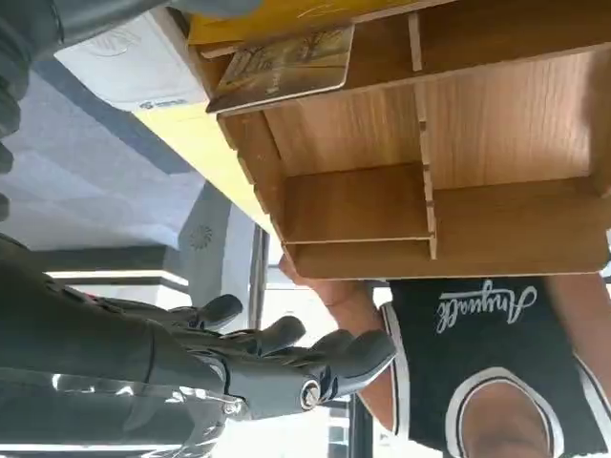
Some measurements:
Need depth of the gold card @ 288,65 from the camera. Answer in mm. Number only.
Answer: 163
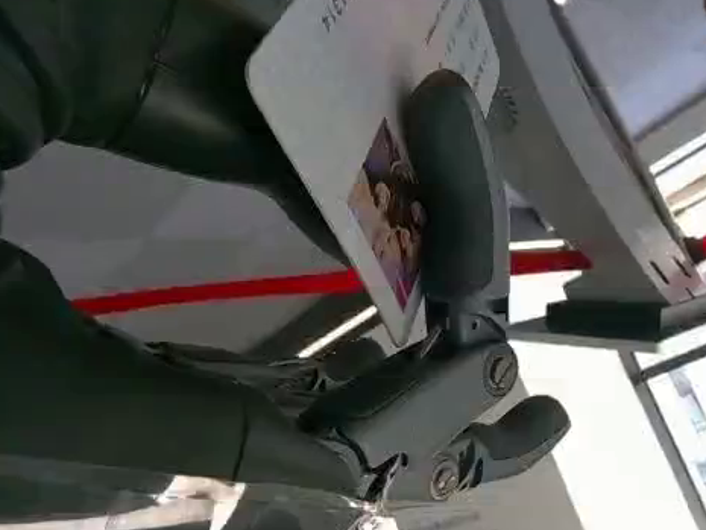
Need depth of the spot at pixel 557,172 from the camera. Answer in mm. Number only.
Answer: 1193
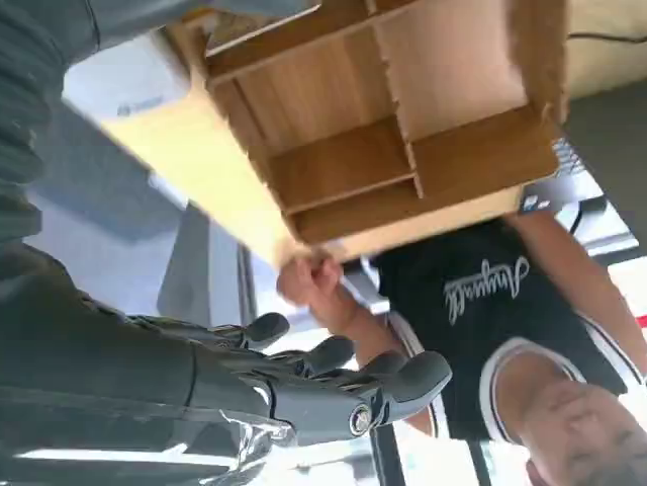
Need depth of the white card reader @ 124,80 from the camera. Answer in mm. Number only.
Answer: 310
